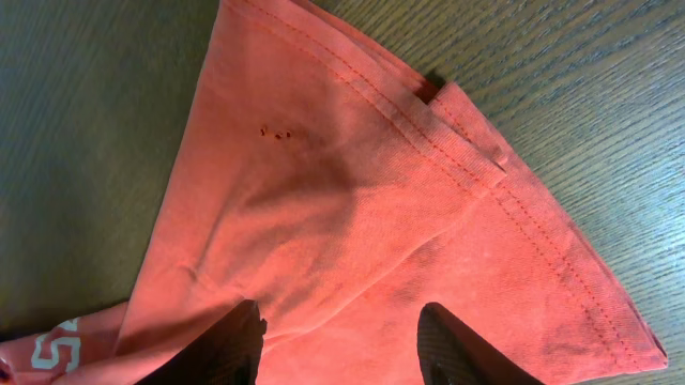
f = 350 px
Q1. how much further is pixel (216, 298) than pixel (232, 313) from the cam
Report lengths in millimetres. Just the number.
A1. 140

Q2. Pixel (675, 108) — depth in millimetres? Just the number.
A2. 120

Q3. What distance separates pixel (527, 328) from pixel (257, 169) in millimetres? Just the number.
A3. 156

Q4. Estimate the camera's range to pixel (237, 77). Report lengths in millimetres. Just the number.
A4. 172

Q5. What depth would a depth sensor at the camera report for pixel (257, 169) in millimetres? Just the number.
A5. 186

